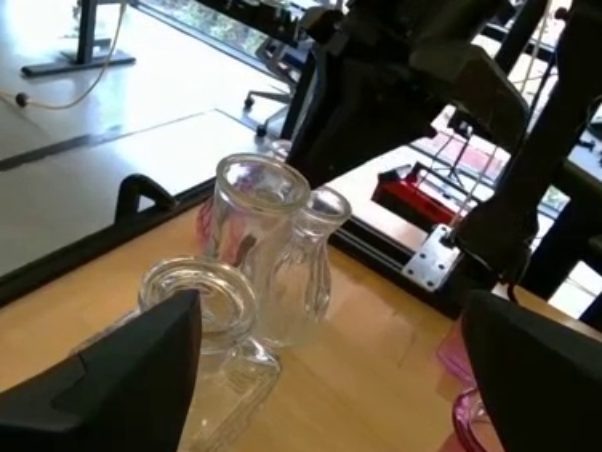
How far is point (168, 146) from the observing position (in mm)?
2416

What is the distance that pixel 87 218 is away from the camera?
1826mm

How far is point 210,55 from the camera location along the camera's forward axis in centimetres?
352.5

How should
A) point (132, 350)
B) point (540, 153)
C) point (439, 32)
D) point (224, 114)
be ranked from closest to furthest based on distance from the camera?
1. point (132, 350)
2. point (439, 32)
3. point (540, 153)
4. point (224, 114)

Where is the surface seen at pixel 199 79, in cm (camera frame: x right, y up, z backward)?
(-62.7, 90.1, -315.4)

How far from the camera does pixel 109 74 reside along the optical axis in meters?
2.829

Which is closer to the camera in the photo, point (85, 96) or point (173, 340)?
point (173, 340)

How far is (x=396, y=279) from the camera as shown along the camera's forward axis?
0.707 metres

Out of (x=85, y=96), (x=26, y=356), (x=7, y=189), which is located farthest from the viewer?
(x=85, y=96)

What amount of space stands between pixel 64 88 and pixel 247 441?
252.6cm

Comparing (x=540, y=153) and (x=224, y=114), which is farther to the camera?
(x=224, y=114)

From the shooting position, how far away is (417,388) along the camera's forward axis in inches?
22.16

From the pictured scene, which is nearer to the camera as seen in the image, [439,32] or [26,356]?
[439,32]

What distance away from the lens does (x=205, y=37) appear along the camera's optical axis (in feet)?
11.879

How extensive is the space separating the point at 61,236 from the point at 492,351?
1821 mm

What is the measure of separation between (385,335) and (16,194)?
165.3cm

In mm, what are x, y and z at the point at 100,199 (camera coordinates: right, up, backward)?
(-762, 100, -1934)

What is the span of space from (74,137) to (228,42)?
169.4 cm

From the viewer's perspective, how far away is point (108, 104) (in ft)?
8.346

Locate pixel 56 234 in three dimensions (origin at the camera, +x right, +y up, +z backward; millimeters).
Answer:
(-822, -30, -1710)

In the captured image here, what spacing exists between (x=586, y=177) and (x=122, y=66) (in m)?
2.687

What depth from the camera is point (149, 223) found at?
0.632 meters

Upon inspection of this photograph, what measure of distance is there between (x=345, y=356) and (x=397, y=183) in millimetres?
416
